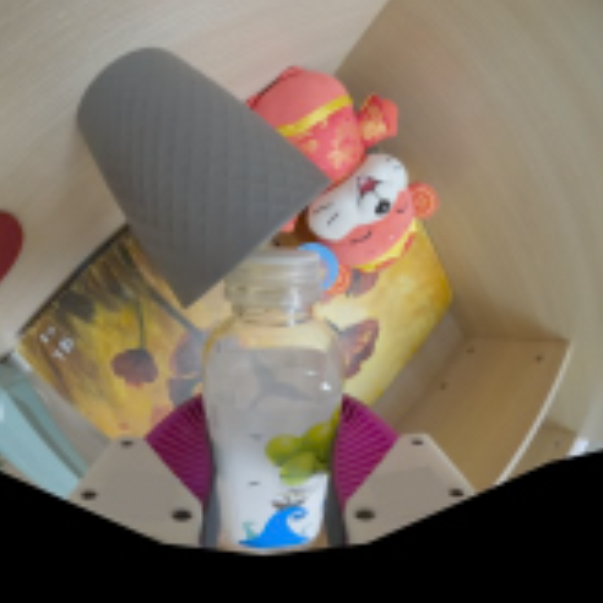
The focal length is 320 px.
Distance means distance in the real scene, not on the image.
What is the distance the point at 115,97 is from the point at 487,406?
1.763 ft

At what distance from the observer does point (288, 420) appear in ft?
0.355

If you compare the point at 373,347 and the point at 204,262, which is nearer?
the point at 204,262

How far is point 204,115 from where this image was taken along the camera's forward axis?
0.323 feet

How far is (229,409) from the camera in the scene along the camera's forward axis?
0.109 m

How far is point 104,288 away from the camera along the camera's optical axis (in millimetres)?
274

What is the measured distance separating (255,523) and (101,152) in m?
0.177

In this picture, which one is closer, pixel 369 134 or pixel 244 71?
pixel 244 71

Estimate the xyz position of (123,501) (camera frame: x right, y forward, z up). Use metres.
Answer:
(-0.046, 0.065, -0.058)

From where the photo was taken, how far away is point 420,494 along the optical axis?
0.245 ft

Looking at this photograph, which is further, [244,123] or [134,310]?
[134,310]

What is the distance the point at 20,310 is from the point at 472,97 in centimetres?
49.3

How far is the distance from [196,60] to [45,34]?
0.106 metres

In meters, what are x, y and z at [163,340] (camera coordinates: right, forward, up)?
(-0.140, 0.309, -0.043)

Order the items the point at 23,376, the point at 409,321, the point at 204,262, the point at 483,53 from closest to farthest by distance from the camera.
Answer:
the point at 204,262 < the point at 483,53 < the point at 23,376 < the point at 409,321

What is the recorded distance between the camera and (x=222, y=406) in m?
0.110

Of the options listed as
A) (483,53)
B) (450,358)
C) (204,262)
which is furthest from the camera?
(450,358)

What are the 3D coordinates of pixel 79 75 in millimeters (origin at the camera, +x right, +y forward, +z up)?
(-88, 81, 90)

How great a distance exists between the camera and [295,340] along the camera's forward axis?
0.368 feet

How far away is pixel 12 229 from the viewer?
12.2cm

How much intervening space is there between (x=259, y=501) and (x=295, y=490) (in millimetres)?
16

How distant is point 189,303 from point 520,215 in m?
0.368

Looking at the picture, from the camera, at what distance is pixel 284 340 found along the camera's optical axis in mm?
111
